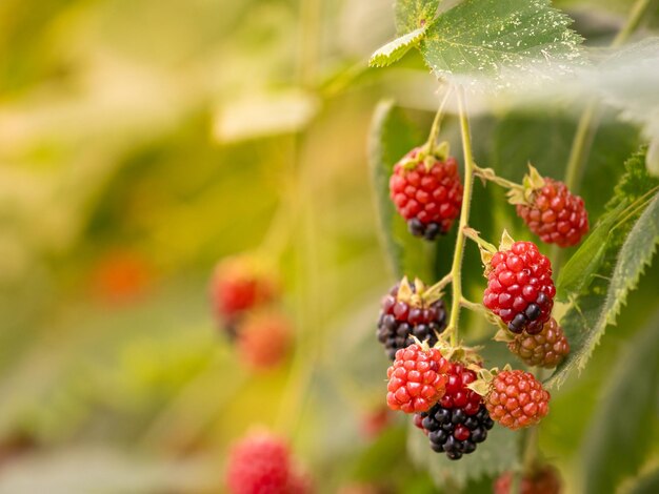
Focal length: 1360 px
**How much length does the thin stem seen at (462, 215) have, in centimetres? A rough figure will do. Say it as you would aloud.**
Six centimetres.

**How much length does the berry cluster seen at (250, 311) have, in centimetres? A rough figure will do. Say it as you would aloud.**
Four centimetres.

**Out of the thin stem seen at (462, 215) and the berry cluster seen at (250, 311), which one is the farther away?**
The berry cluster.

